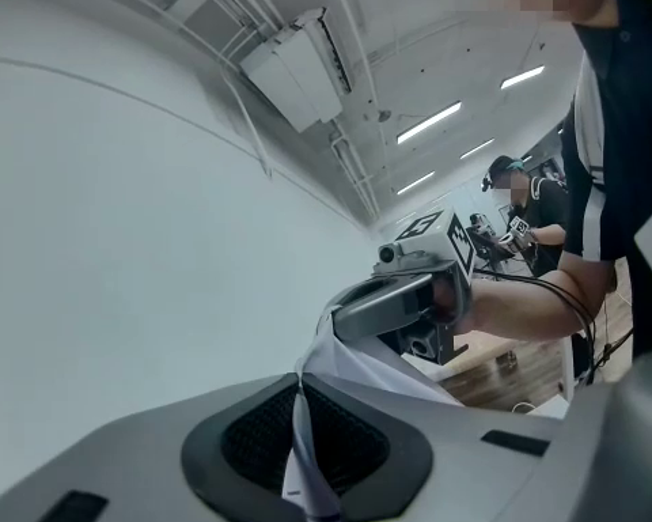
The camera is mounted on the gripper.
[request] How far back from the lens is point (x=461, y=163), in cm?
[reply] Roughly 582.4 cm
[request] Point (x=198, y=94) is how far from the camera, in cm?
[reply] Roughly 78.3 cm
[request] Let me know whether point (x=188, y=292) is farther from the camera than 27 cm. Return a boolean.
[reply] True
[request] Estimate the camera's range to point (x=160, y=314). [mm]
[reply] Roughly 278 mm
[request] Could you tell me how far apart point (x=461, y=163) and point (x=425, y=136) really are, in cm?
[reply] Roughly 192.5 cm
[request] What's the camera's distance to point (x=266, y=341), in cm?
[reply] Roughly 48.1 cm
